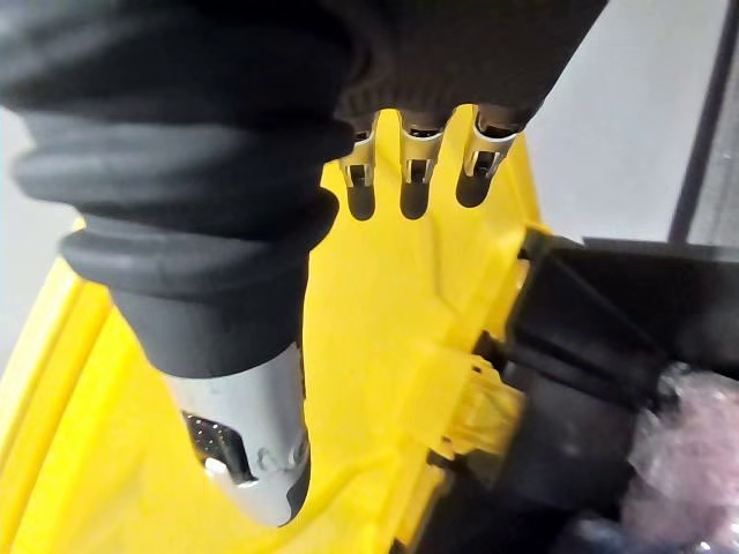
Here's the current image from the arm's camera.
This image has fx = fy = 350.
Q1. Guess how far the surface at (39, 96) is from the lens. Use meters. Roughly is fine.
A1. The camera is 0.04 m from the surface at (39, 96).

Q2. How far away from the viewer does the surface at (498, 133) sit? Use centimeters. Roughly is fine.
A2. About 13 cm from the camera.

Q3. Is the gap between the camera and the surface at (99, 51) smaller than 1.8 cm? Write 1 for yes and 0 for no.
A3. 0

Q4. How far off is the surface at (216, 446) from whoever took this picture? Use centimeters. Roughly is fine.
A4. Its depth is about 7 cm.

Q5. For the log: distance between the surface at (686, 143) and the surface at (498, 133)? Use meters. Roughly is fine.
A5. approx 0.78 m

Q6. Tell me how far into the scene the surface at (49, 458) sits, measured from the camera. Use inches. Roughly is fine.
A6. 8 in from the camera.

